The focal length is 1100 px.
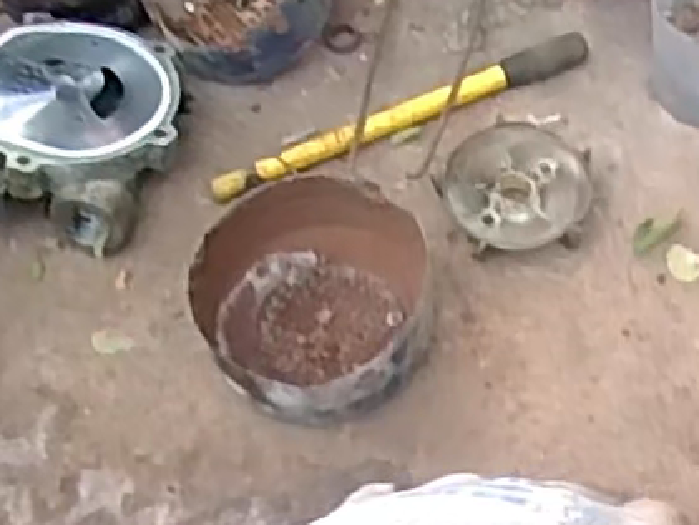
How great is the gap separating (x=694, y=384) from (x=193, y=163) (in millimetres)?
487

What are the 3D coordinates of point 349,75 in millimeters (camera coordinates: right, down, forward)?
(0, -183, 1079)

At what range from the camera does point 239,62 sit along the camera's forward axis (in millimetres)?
1034

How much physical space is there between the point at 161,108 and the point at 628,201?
1.399 feet

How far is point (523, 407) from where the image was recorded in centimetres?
88.2

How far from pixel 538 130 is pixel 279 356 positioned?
0.990ft

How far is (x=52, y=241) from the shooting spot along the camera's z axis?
1.001m

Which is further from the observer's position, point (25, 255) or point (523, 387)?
point (25, 255)

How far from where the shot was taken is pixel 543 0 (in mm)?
1097

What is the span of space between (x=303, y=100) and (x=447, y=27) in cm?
16.3

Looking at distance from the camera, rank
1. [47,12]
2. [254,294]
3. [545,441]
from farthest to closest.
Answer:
1. [47,12]
2. [254,294]
3. [545,441]

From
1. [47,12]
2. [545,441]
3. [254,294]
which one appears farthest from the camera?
[47,12]

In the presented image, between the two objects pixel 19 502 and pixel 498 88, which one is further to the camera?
pixel 498 88

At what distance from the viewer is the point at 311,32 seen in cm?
103.9

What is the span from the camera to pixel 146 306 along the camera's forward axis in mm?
964

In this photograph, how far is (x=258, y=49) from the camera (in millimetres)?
1038

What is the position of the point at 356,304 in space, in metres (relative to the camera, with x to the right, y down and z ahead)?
(0.006, 0.036, 0.942)

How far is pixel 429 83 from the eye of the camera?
1.053m

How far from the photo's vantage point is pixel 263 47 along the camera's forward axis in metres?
1.040

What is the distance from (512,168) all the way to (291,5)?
0.255 metres

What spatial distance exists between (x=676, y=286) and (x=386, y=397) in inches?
10.50

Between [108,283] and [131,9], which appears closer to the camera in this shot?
[108,283]

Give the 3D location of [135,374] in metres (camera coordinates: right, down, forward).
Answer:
(-0.178, 0.093, 0.928)
